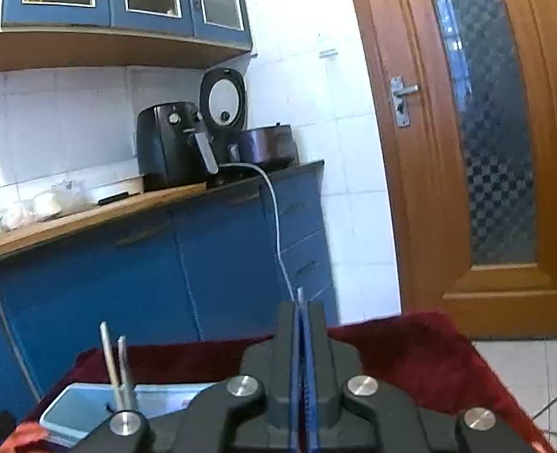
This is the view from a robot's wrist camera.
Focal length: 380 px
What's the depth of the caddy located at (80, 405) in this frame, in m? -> Seen from the camera, the caddy located at (80, 405) lies at a depth of 0.27 meters.
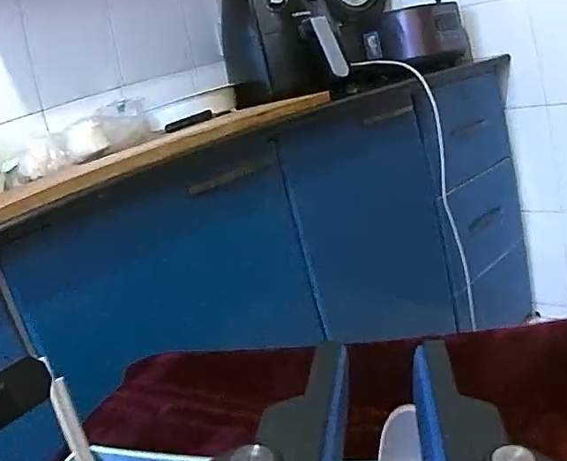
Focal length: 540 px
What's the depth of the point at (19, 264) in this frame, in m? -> Seen from the camera, the point at (19, 264) lies at a depth of 0.62 meters.
